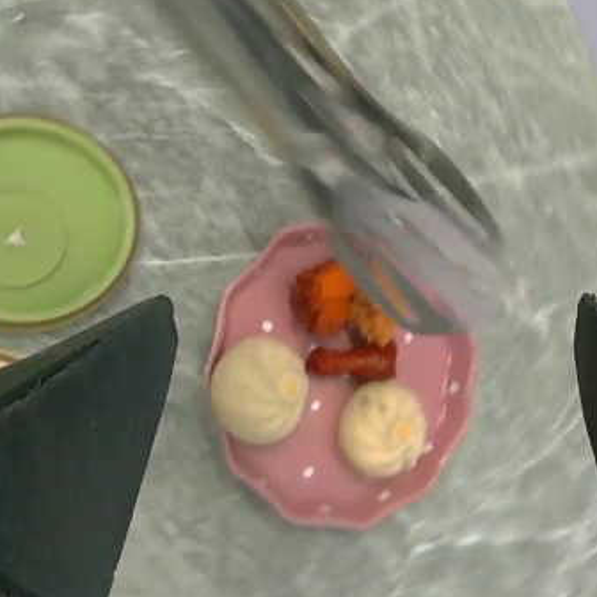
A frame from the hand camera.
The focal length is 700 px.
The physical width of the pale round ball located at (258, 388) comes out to 53 millimetres.
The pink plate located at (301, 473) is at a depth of 426 millimetres.
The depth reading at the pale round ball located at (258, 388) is 375 millimetres.
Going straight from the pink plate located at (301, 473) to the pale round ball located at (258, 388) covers 84 millimetres.
